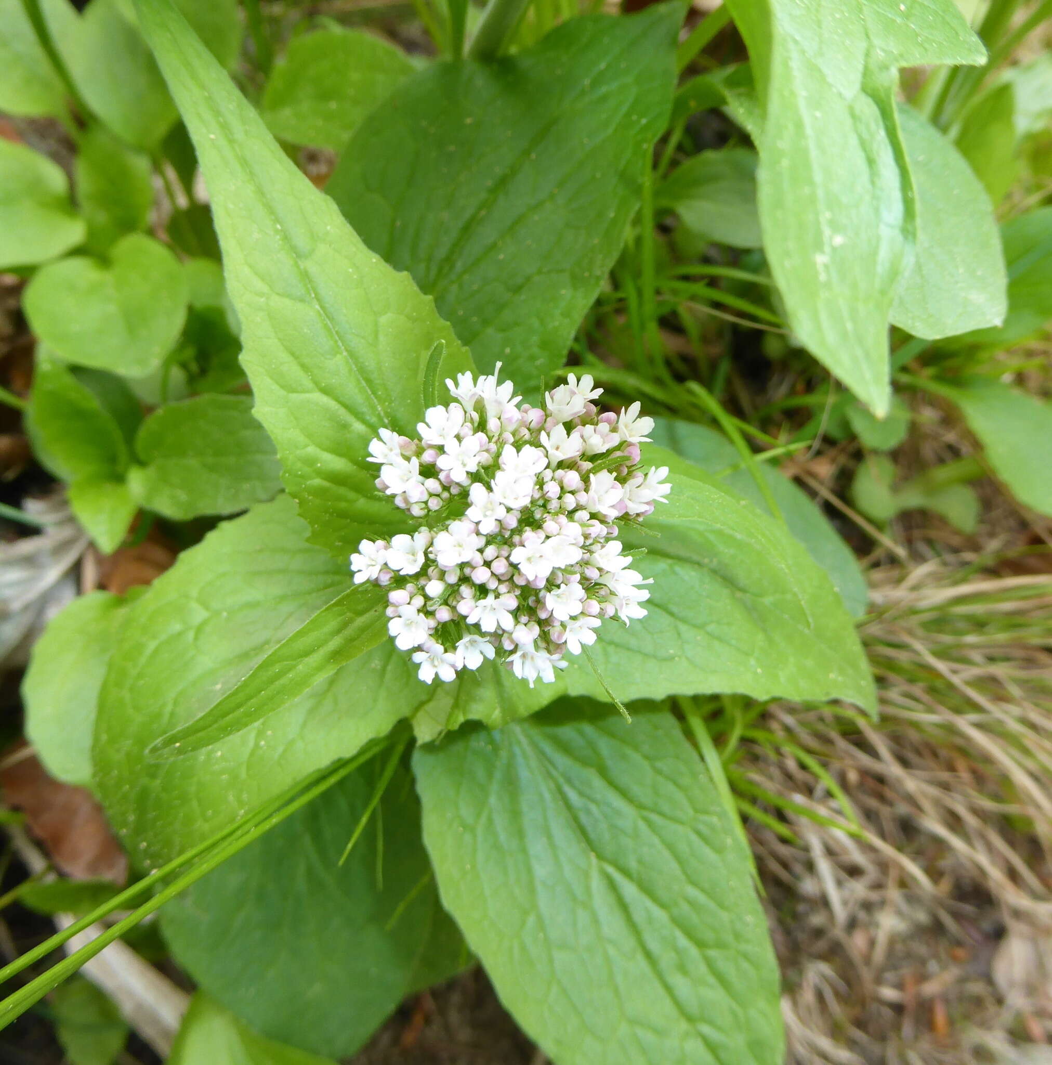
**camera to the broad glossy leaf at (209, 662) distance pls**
Roughly 16.0 centimetres.

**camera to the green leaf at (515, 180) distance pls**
Roughly 17.0 centimetres.

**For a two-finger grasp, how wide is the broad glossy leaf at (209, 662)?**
That'd be about 3.9 centimetres.

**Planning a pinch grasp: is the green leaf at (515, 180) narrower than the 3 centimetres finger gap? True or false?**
False.

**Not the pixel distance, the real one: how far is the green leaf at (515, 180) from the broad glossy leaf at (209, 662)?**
I'd say 9.1 centimetres.

